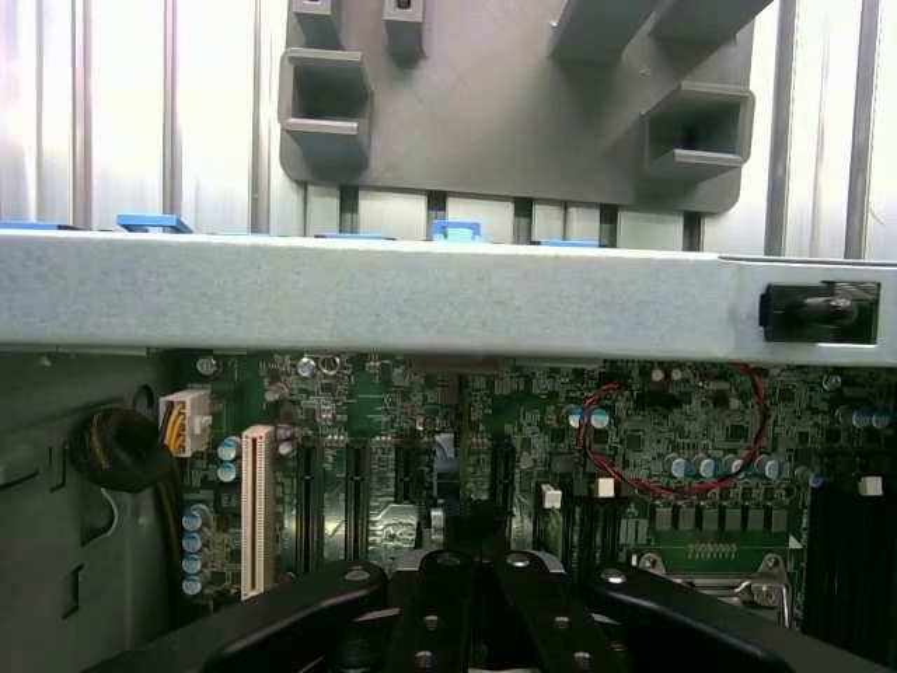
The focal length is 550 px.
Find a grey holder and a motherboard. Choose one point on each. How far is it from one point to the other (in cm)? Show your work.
Grey holder: pixel (325, 104), depth ≈ 22.7 cm
Motherboard: pixel (374, 447), depth ≈ 23.6 cm
Gap in the image plane ≈ 14.5 cm
Depth gap = 23.6 - 22.7 = 0.9 cm
Straight-line distance = √(gap in the image plane² + depth gap²) = √(14.5² + 0.9²) = 14.5 cm
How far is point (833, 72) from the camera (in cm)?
25.8
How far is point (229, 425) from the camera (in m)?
0.23
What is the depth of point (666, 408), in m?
0.24
